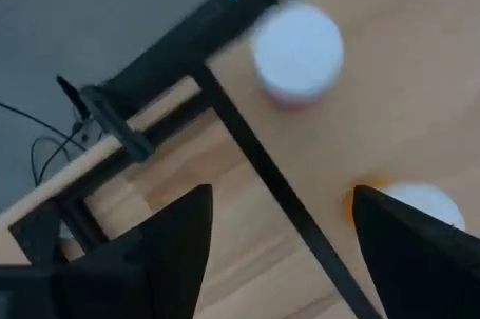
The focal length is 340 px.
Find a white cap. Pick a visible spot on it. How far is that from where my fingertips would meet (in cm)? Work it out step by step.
Where the fingertips would meet: pixel (288, 203), depth ≈ 11.0 cm
White cap: pixel (298, 42), depth ≈ 14.4 cm
Ahead = object depth - fingertip depth = 14.4 - 11.0 = 3.4 cm
Right of the fingertips ≈ 0.7 cm
Down from the fingertips ≈ -6.2 cm
Straight-line distance = √(ahead² + right² + down²) = √(3.4² + 0.7² + (-6.2)²) = 7.1 cm
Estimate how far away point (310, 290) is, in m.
0.368
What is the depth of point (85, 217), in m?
0.373
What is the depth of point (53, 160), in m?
1.207
